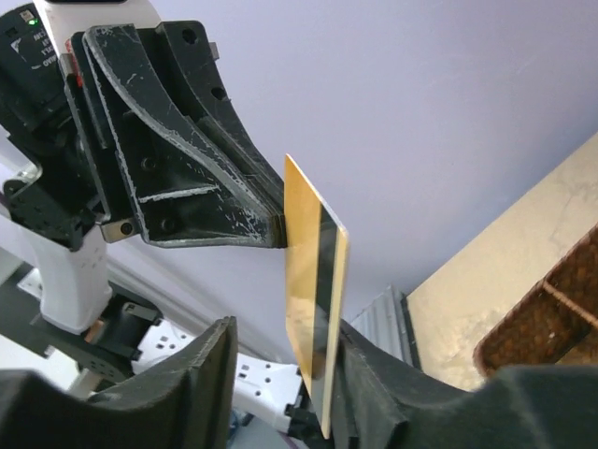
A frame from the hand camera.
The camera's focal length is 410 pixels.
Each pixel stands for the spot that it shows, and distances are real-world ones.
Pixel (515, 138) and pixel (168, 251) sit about 612 millimeters from each other.
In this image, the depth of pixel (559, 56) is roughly 528 millimeters.
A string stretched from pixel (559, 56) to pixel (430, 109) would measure 166 millimeters.
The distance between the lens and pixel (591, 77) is 534 millimeters.
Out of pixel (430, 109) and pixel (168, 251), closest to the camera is pixel (430, 109).
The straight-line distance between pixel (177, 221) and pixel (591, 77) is 585 millimeters.
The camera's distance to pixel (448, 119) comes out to 584 millimeters.
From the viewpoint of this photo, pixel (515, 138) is 583 millimeters away.
